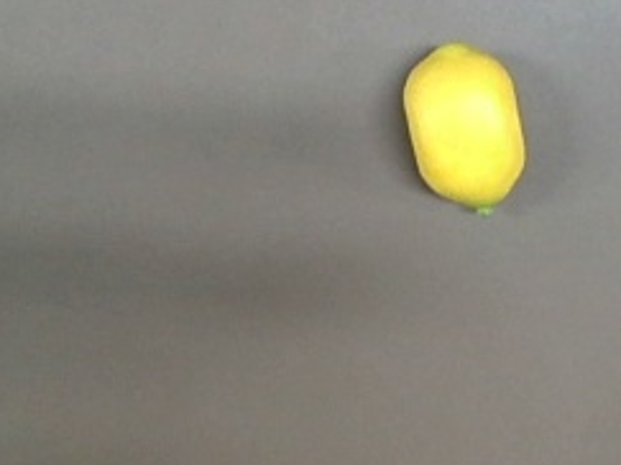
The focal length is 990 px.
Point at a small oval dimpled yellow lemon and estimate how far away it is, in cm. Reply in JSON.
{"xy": [458, 88], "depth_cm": 48.2}
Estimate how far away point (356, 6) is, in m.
0.54
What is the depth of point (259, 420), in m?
0.57
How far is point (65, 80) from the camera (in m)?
0.54
